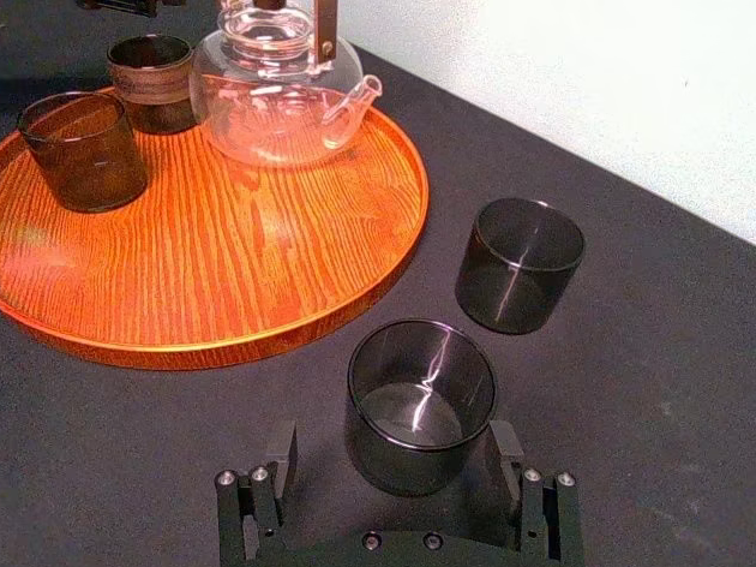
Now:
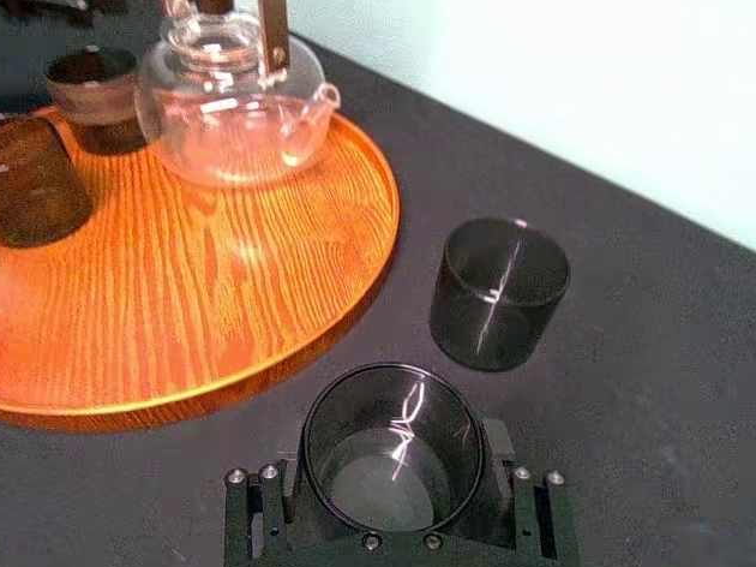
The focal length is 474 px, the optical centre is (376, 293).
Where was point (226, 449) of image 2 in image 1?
[279, 388]
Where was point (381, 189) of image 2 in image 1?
[409, 174]
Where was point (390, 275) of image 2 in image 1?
[419, 249]
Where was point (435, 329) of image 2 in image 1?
[461, 296]
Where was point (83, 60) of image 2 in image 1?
[141, 46]
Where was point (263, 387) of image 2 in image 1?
[311, 336]
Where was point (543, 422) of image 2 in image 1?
[556, 377]
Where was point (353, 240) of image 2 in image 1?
[386, 218]
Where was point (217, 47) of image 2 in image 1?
[268, 38]
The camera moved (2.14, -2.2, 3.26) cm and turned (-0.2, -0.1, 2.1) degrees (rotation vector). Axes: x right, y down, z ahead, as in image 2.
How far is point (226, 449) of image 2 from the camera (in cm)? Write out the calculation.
Same point in image 1: (279, 388)
Lens distortion: small
Corrected for the turn = (279, 388) rotated by (0.2, 0.1, -2.1) degrees = (283, 390)
Shift in y = 390 − 449 = -59 px
Pixels from centre = 390 − 293 = 97 px
Depth = (focal length × move down − pixels from centre × move ahead) / shift = (474 × (-2.2) − 97 × 3.26) / (-59) = (-1042.8 − 316.22) / (-59) = -1359.02 / (-59) = 23.0 cm
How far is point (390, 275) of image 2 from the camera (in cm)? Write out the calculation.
Same point in image 1: (419, 249)
Lens distortion: small
Corrected for the turn = (419, 249) rotated by (0.2, 0.1, -2.1) degrees = (418, 246)
Shift in y = 246 − 275 = -29 px
Pixels from centre = 246 − 293 = -47 px
Depth = (focal length × move down − pixels from centre × move ahead) / shift = (474 × (-2.2) − (-47) × 3.26) / (-29) = (-1042.8 − (-153.22)) / (-29) = -889.58 / (-29) = 30.7 cm
